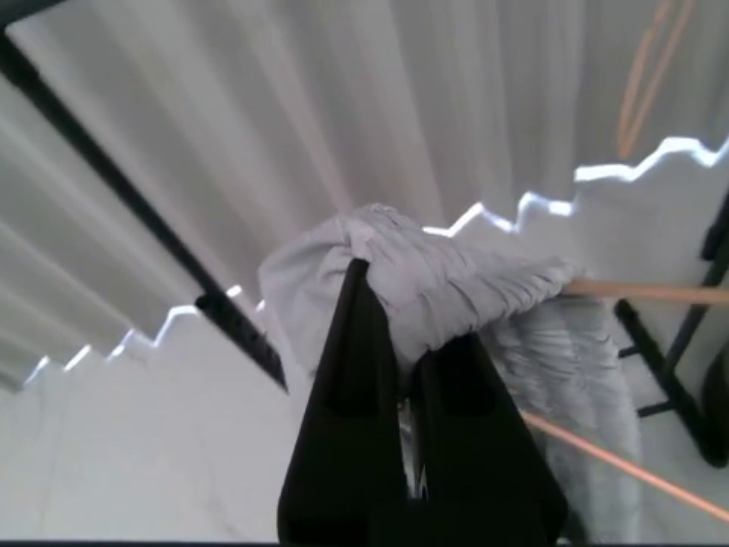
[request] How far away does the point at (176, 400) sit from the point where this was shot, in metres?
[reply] Its depth is about 1.47 m.
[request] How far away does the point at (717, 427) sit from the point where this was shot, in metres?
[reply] Its depth is about 1.03 m.
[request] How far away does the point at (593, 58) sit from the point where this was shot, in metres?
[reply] Its depth is about 1.17 m.
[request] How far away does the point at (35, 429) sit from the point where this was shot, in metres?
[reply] Its depth is about 1.55 m.
